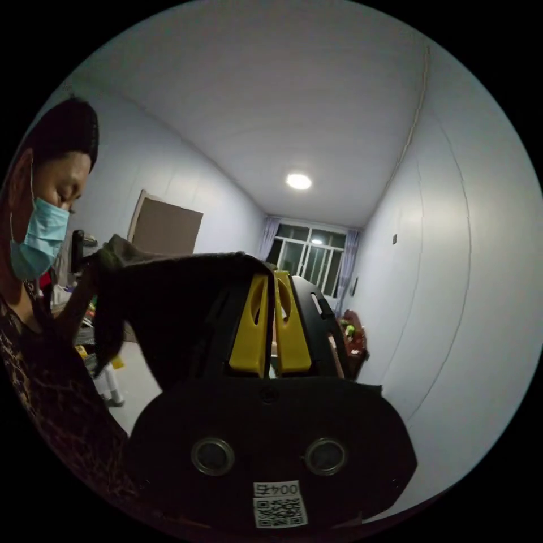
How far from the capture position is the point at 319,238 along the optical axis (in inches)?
163.90

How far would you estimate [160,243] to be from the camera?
70.85 inches

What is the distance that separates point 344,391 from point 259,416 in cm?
3.0

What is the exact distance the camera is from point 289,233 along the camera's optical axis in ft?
14.57

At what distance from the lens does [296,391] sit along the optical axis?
0.05 meters

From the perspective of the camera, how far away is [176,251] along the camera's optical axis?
6.392 feet

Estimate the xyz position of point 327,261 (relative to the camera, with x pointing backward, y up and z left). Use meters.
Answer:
(-4.029, 0.458, -1.484)

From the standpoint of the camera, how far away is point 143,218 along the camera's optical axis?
163.1 cm

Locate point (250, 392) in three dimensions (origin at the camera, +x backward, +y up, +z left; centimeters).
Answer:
(-4.6, -3.9, 0.7)

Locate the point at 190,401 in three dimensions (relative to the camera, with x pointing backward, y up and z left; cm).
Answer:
(-4.2, -4.3, 2.8)

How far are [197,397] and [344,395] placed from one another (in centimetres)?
5.2

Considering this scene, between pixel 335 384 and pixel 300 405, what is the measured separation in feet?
0.05

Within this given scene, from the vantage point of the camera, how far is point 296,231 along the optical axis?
4391 millimetres

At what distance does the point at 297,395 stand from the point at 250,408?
0.054 feet

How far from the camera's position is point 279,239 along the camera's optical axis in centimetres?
449.1

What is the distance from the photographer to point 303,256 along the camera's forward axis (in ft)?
13.87

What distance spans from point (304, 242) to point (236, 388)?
4442mm
